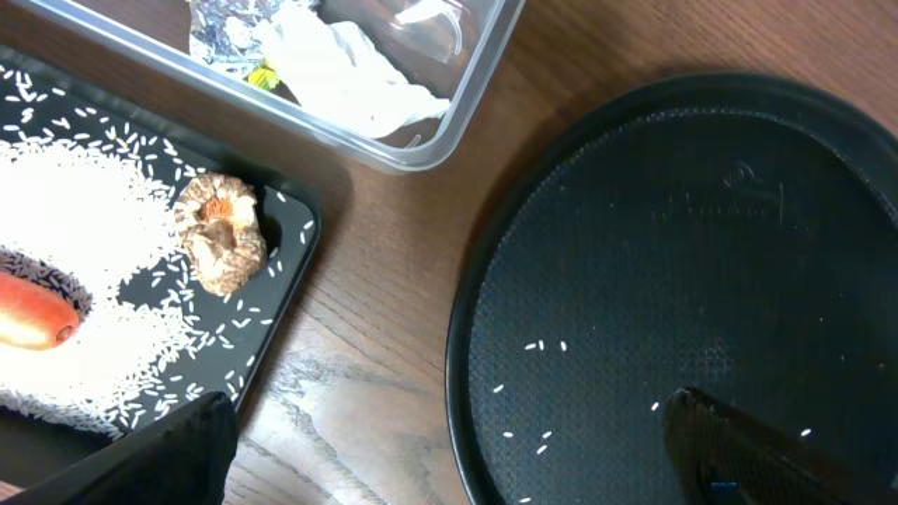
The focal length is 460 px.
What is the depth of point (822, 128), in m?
0.299
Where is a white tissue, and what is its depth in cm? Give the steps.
Pixel: (354, 91)
Endpoints: (313, 114), (371, 44)
Span in the image = sqrt((371 - 313)^2 + (114 - 44)^2) = 91 px
True span ≈ 5.1 cm
Distance from the camera = focal length * true span / span in the image = 460 * 5.1 / 91 = 25.8 cm
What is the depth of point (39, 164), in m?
0.247
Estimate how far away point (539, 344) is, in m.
0.279
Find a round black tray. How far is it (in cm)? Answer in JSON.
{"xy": [684, 260], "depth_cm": 29.1}
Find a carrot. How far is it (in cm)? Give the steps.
Pixel: (38, 317)
Endpoints: (27, 348), (42, 287)
Span in the image = sqrt((42 - 27)^2 + (348 - 287)^2) = 63 px
True span ≈ 3.1 cm
Distance from the camera = focal length * true span / span in the image = 460 * 3.1 / 63 = 22.6 cm
